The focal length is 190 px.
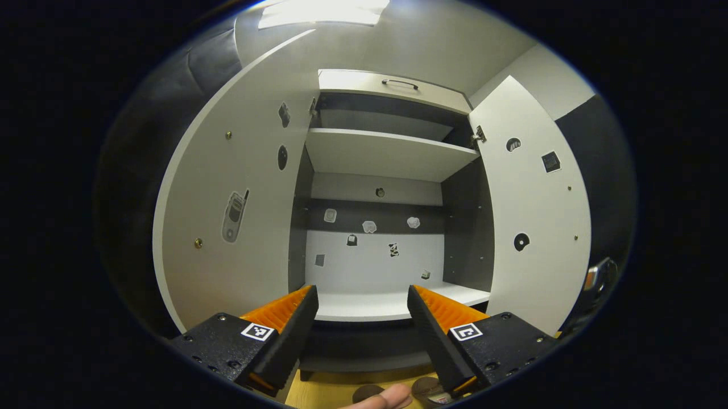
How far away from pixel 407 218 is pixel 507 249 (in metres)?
0.36

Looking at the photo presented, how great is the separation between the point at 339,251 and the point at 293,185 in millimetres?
337

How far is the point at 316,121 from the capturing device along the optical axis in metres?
0.45

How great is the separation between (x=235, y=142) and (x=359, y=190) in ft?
1.66

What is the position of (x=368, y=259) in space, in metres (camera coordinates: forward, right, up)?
(0.576, 0.016, -0.192)

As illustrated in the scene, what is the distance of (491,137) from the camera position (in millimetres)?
350

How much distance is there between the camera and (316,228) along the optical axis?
22.76 inches

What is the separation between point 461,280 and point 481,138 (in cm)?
48.1

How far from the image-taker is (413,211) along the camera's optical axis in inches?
24.38

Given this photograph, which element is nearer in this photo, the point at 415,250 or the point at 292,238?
the point at 292,238

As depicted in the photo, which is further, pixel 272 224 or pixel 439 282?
pixel 439 282

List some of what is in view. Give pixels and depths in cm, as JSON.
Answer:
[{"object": "drawer", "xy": [392, 88], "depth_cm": 43.6}]

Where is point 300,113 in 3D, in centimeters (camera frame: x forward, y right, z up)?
(28.5, -12.1, 20.3)

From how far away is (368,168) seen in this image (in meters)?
0.59

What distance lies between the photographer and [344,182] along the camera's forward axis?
2.025 feet

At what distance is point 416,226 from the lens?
0.61 meters

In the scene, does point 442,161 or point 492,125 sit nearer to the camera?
point 492,125

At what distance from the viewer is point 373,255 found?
58.0cm
